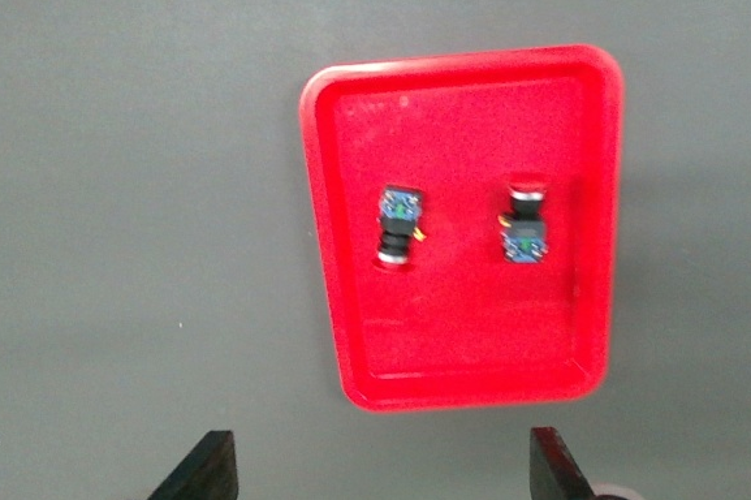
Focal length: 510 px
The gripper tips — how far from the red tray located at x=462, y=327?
Close to 13.9 inches.

